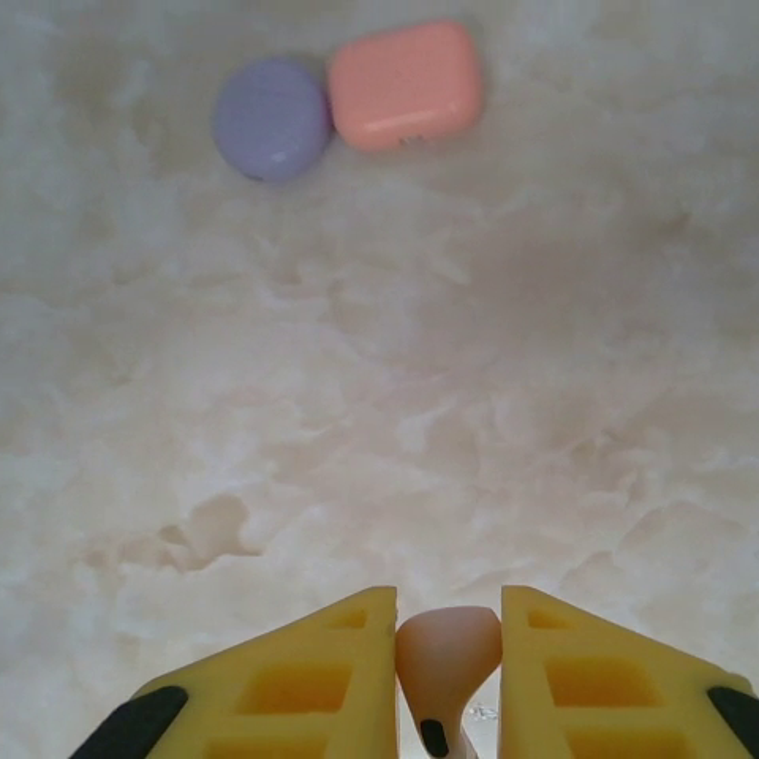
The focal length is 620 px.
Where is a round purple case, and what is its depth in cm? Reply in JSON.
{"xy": [272, 109], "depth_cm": 24.4}
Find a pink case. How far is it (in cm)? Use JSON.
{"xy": [405, 86], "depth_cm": 23.5}
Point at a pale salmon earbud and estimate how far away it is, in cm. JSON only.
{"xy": [448, 647], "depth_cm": 8.7}
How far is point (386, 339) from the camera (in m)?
0.25
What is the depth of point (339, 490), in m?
0.24
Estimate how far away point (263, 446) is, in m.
0.25
